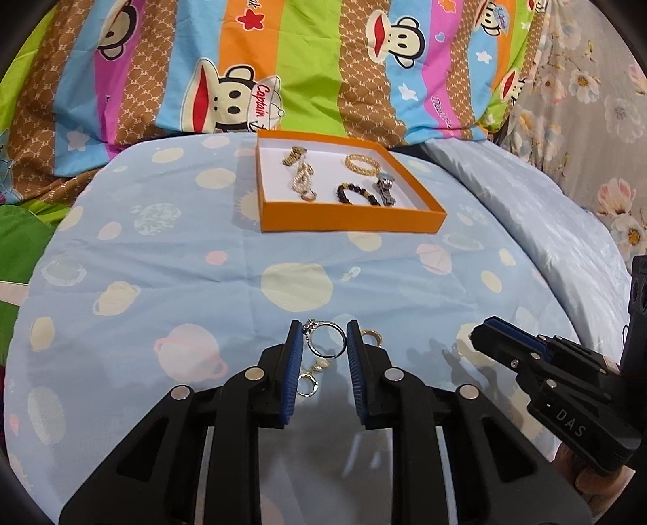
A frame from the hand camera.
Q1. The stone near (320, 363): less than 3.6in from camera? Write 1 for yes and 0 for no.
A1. 0

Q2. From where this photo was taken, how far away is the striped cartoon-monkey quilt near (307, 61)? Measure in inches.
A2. 16.2in

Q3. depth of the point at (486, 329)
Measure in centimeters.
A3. 13.2cm

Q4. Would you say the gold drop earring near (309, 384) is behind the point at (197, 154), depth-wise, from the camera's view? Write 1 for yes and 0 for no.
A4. 0

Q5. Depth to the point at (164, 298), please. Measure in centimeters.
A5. 15.3cm

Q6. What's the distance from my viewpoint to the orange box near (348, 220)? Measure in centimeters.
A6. 23.3cm

